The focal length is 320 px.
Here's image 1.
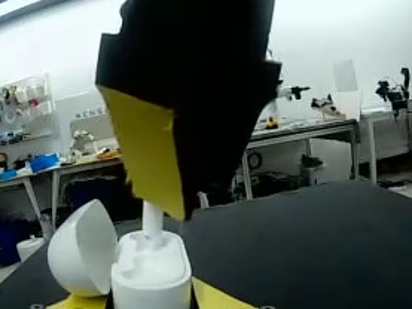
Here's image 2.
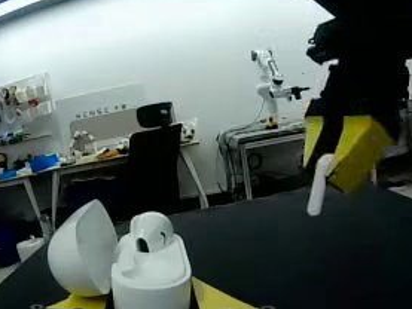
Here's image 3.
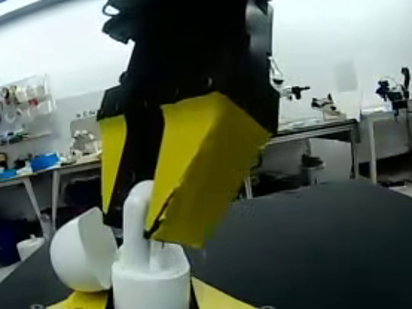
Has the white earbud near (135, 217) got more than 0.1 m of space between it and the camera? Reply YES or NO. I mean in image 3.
NO
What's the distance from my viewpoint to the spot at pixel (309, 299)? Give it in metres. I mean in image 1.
0.28
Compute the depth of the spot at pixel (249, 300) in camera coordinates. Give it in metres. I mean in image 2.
0.30
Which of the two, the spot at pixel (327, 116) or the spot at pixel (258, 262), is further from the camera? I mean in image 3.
spot at pixel (327, 116)
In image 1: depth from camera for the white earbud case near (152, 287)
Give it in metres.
0.08
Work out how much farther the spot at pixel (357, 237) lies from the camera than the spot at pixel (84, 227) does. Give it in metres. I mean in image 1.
0.30
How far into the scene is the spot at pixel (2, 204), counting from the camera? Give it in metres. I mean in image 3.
2.75
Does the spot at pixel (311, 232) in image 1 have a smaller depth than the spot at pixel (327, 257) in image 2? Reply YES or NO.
NO
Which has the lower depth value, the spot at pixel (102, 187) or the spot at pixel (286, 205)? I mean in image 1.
spot at pixel (286, 205)
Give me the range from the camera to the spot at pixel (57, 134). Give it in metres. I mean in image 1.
2.98
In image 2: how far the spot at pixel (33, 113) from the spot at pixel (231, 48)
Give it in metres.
2.15
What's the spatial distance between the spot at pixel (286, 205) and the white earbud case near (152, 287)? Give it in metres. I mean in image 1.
0.53
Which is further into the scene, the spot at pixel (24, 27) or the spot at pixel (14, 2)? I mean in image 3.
spot at pixel (24, 27)
